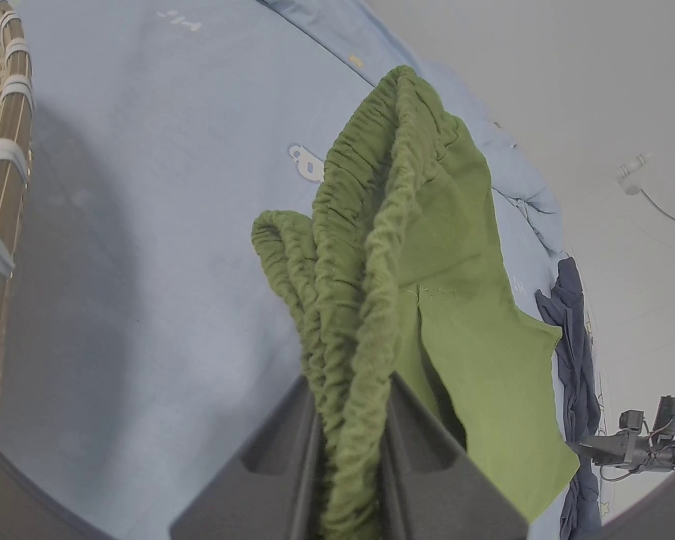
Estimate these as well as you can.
Who's farther from the camera here, the surface at (210, 358) or the surface at (291, 144)?
Answer:
The surface at (291, 144) sits farther back.
Who's farther from the camera here, the surface at (174, 77) or the surface at (307, 69)?
Answer:
The surface at (307, 69) sits farther back.
Who's farther from the camera here, the surface at (261, 279) or the surface at (276, 37)?
Answer:
The surface at (276, 37) sits farther back.
How far off is the surface at (291, 144) from the surface at (210, 358)? In millimetres, please. A rough figure will do.
Answer:
173 millimeters or so.
Work out how far the surface at (171, 46) is from the camera's viewpoint. In millimetres, please. A rough figure will do.
Answer:
161 millimeters from the camera.
Measure how far the surface at (174, 77) and the surface at (171, 46) are from each other. In millimetres, please. A rough figure will do.
Answer:
51 millimeters or so.
